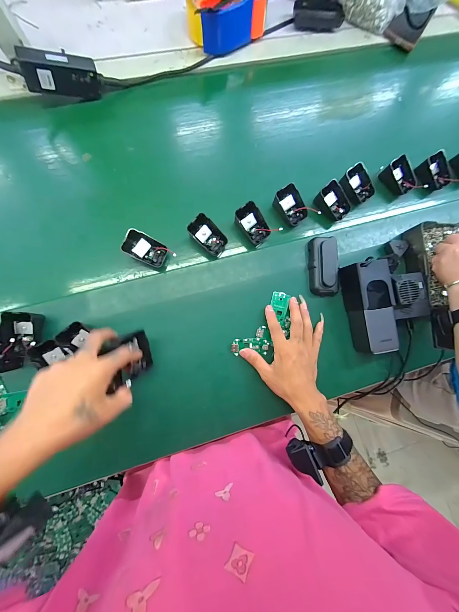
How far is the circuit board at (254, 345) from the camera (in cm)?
41.5
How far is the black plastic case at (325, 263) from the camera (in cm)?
43.1
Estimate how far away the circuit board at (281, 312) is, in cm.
42.6
